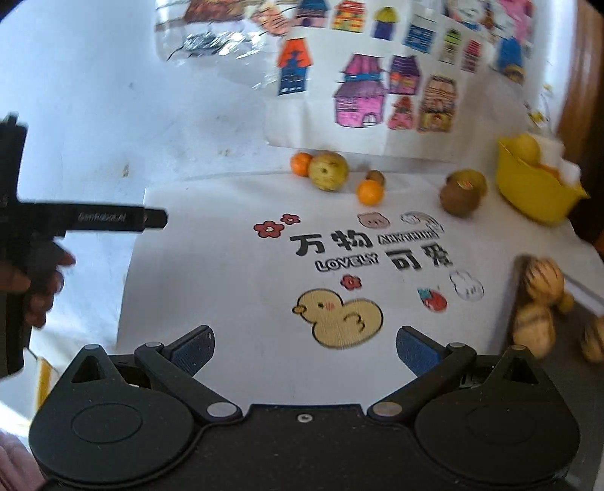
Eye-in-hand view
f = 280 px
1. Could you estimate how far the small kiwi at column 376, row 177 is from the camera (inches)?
14.7 in
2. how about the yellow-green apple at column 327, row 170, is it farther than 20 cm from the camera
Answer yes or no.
yes
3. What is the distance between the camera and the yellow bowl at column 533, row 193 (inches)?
13.7 in
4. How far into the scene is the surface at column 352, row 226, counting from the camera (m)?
0.313 m
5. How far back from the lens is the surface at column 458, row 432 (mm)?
44 mm
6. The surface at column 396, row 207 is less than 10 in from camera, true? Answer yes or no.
no
